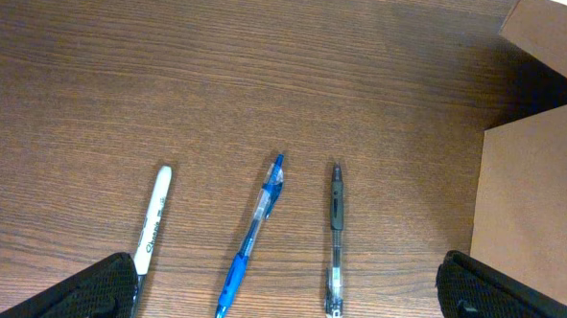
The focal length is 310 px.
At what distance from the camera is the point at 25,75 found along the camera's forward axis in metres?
0.272

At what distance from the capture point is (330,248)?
0.864 ft

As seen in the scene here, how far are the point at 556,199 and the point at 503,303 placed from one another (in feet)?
0.616

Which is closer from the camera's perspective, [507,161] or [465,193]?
[507,161]

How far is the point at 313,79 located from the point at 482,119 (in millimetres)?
166

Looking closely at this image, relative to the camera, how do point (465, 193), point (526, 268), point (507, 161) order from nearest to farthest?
1. point (526, 268)
2. point (507, 161)
3. point (465, 193)

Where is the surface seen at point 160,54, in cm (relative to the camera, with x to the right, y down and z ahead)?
(-11.0, -9.4, 28.2)

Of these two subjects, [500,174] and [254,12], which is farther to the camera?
[254,12]

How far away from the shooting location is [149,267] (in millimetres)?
253

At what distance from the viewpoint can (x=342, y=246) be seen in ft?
0.868

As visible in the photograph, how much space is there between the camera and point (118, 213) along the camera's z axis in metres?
0.259

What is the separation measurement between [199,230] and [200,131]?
84mm

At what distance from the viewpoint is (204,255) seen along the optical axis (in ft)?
0.844

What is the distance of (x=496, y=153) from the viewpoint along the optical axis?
0.872 feet

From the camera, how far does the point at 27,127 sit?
10.46 inches

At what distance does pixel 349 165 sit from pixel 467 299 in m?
0.199

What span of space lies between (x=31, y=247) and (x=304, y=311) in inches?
8.85

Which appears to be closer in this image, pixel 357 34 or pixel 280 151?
pixel 280 151

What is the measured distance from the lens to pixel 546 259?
0.197 m

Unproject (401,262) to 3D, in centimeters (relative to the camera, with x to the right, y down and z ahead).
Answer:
(10.2, 9.0, 26.5)

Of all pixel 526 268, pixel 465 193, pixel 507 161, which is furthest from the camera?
pixel 465 193

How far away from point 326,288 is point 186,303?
4.49 inches

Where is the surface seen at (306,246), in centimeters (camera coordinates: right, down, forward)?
(2.0, 7.4, 26.3)
